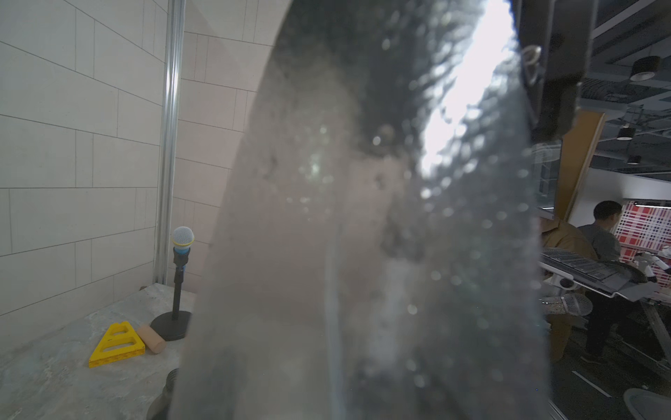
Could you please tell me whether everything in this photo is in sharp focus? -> No, the large surface closest to the camera is blurry, while the tiled wall behind it is clearer.
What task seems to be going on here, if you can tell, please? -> The task isn't clear, as a large shiny object close to the camera blocks much of the view.
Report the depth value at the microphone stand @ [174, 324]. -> About 0.647m.
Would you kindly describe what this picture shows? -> A large, shiny grey object fills the middle of the view, with a tiled wall, a yellow triangular item, a small brown cylinder and a round-topped object on a black stand to the left, and a person in a workspace in the right background.
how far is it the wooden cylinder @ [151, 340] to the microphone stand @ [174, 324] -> Looks like 0.076m.
